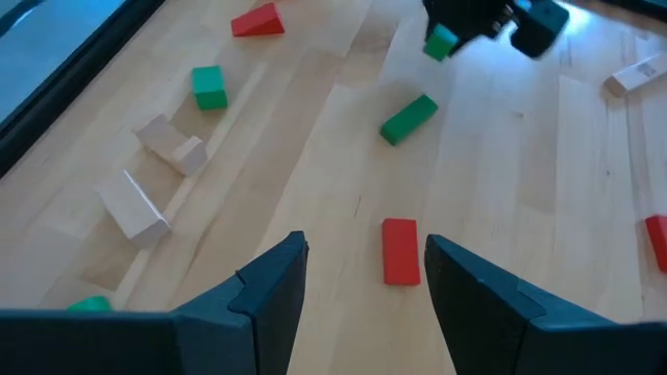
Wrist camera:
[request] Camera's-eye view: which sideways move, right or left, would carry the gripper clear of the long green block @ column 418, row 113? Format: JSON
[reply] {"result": "left"}
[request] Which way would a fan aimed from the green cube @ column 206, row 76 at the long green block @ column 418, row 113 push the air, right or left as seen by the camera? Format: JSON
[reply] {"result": "right"}
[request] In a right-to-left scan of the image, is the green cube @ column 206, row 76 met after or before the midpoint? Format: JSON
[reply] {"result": "after"}
